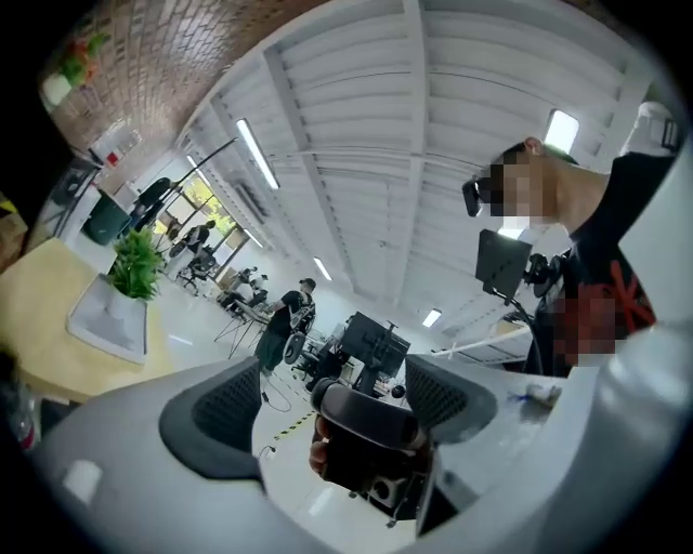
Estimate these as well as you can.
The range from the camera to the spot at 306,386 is 2.79 m.
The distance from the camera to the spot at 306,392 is 2.58 m.
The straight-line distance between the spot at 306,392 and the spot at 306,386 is 0.21 m.
